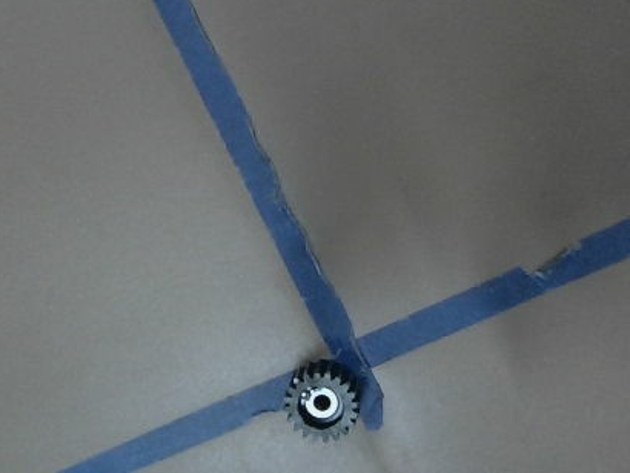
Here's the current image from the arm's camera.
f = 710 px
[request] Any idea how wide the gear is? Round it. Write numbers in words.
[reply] two centimetres
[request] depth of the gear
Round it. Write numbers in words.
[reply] twenty-one centimetres
